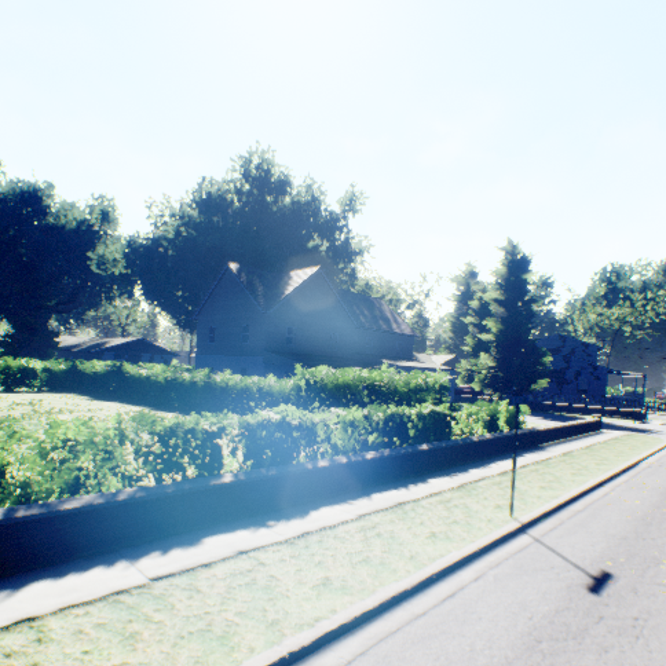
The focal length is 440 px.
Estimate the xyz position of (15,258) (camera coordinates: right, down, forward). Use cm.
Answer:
(-4303, -997, 5901)

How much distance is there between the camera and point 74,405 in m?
24.3

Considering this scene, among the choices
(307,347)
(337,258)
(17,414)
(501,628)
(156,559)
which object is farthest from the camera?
(337,258)

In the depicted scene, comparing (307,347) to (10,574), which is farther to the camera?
(307,347)

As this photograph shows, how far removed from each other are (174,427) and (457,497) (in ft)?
20.9

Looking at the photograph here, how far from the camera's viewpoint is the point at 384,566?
19.5ft

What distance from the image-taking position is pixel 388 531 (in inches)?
288

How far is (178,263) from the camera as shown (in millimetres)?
46251

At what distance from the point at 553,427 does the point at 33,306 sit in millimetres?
68952

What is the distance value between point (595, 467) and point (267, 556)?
12.7 meters

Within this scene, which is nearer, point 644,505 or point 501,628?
point 501,628

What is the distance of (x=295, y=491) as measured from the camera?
340 inches

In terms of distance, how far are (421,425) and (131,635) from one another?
10.5 metres

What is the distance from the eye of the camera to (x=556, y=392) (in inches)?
2355

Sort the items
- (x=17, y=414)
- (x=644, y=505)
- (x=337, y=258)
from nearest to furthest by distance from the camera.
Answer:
(x=644, y=505), (x=17, y=414), (x=337, y=258)

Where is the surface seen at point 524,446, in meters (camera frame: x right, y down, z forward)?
(7.64, 4.60, 17.60)

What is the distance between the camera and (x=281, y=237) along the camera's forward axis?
55.9 m

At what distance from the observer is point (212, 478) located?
736 centimetres

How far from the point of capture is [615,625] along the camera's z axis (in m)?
5.04

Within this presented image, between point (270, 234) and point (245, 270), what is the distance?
21.2 m

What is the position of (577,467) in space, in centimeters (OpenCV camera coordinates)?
(786, 438, 1422)

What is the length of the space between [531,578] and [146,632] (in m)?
5.17

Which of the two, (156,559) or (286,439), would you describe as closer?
(156,559)
